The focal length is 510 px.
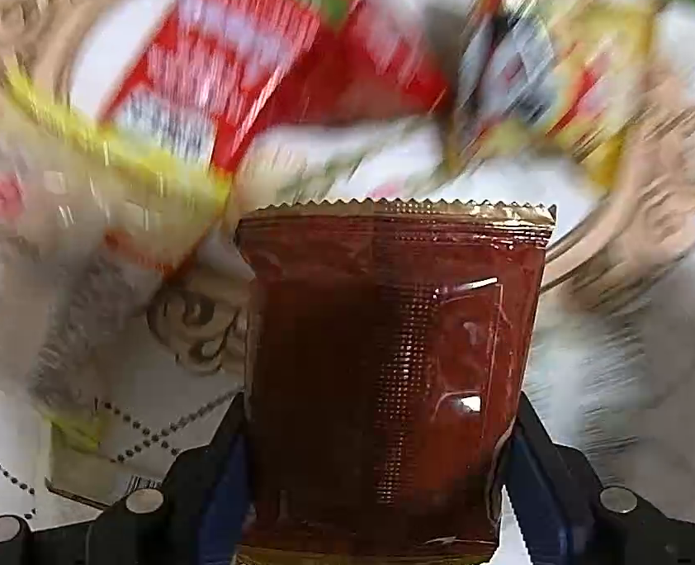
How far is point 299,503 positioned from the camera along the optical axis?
0.096m

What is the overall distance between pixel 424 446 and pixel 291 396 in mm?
27

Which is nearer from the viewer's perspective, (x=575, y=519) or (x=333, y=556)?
(x=575, y=519)

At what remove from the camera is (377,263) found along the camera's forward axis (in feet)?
0.298

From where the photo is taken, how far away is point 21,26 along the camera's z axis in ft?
0.557

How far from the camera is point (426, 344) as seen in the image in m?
0.091

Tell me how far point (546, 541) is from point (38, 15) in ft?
0.835

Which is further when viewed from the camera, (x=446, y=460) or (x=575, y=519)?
(x=446, y=460)

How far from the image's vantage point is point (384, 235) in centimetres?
9.1

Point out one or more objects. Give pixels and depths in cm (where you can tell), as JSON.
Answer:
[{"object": "red pack", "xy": [243, 56]}, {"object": "dark brown sachet", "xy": [391, 370], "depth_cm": 9.2}]

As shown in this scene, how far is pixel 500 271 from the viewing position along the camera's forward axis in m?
0.091

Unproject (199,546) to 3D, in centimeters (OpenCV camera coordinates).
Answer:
(-2.4, 4.1, 7.0)

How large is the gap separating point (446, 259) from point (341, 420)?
0.036 metres

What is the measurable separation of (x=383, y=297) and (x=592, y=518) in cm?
5.3

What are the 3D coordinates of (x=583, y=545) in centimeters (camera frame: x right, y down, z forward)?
(3.6, 4.2, 6.6)

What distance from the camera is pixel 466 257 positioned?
0.090 m

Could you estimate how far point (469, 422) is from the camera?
0.093 m
